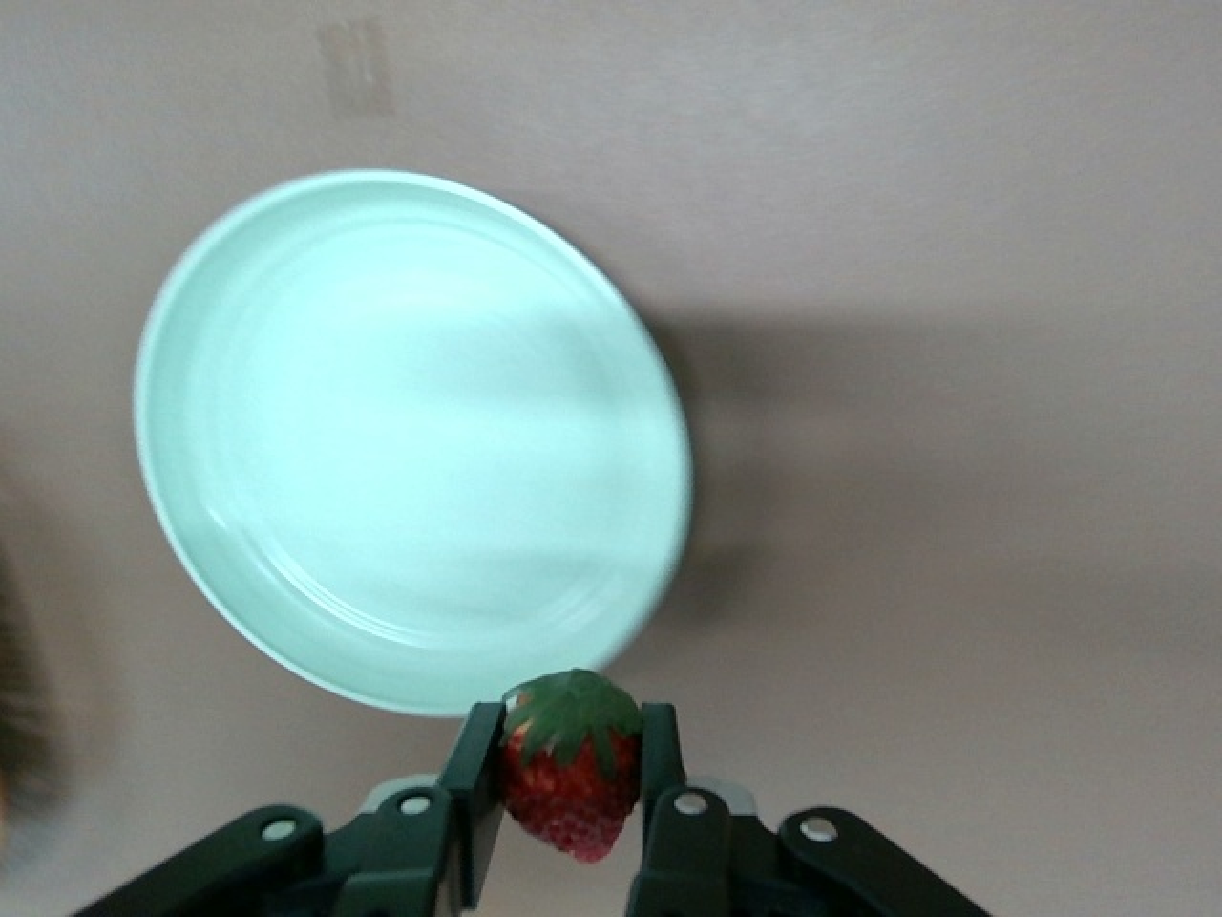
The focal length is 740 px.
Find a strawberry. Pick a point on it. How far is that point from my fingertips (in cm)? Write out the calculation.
Where the fingertips would meet: at (570, 746), depth: about 16.4 cm
Strawberry: at (569, 767), depth: about 13.5 cm
Forward = object depth - fingertip depth = 13.5 - 16.4 = -2.9 cm
Right of the fingertips: about 0.2 cm
Down from the fingertips: about -0.7 cm
Total distance = sqrt(forward^2 + right^2 + down^2) = sqrt((-2.9)^2 + 0.2^2 + (-0.7)^2) = 3.0 cm
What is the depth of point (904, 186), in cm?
23.3
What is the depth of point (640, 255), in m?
0.250
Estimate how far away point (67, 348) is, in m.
0.288
